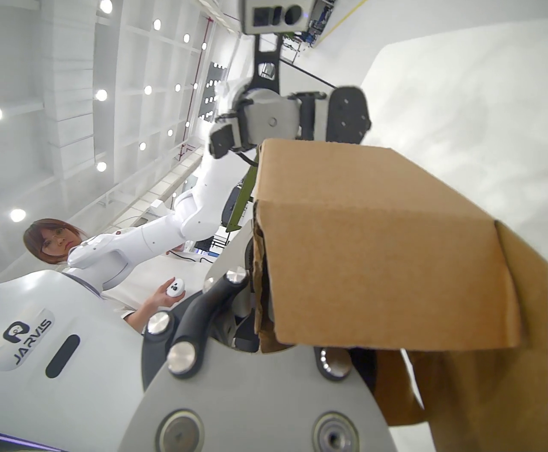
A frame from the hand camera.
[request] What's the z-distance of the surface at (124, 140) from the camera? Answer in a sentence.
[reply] The estimated depth of the surface at (124, 140) from the camera is 471.9 centimetres.
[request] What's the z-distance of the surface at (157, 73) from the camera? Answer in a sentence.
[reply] The estimated depth of the surface at (157, 73) from the camera is 480.9 centimetres.
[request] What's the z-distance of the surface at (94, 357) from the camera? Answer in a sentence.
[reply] The estimated depth of the surface at (94, 357) from the camera is 32.4 centimetres.
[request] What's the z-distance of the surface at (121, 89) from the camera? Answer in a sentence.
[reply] The estimated depth of the surface at (121, 89) from the camera is 408.8 centimetres.
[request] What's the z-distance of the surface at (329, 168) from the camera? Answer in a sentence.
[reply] The estimated depth of the surface at (329, 168) from the camera is 8.0 centimetres.
